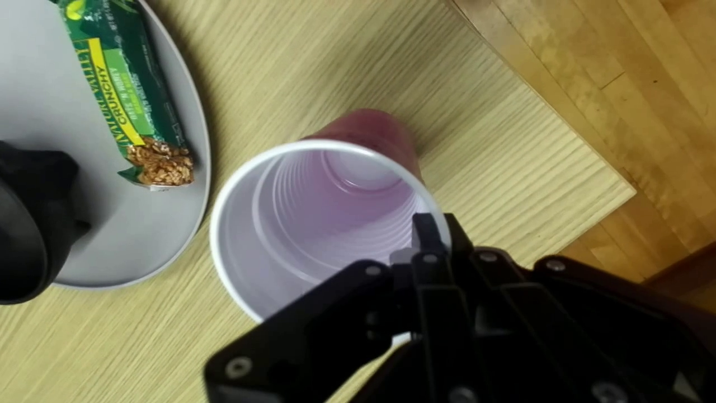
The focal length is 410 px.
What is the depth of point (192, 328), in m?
0.360
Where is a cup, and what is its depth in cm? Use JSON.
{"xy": [319, 202], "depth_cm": 23.5}
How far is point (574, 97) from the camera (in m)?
0.925
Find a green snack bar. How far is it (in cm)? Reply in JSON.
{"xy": [118, 65], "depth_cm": 24.0}
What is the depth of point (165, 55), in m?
0.258
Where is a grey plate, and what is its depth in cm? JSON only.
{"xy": [145, 221], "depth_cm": 31.6}
